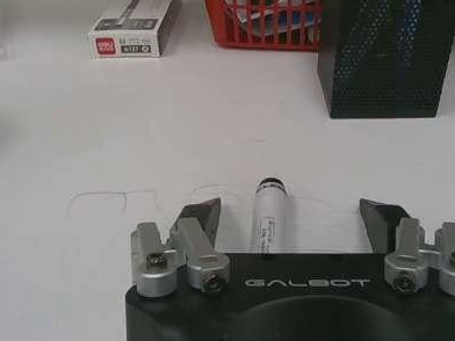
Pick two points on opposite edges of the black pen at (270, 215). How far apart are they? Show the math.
Actual size: about 1.7 cm
Opposite edges: (253, 214), (288, 216)
Size in the image = sqrt((288 - 253)^2 + (216 - 214)^2) = 35 px
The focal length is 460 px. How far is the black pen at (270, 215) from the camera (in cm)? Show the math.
Distance from the camera = focal length * actual size / size in the image = 460 * 1.7 / 35 = 22.3 cm
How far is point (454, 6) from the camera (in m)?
0.26
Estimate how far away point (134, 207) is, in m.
0.23
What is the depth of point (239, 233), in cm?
21.6
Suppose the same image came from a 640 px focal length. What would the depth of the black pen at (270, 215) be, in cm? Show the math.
Distance from the camera = focal length * actual size / size in the image = 640 * 1.7 / 35 = 31.1 cm
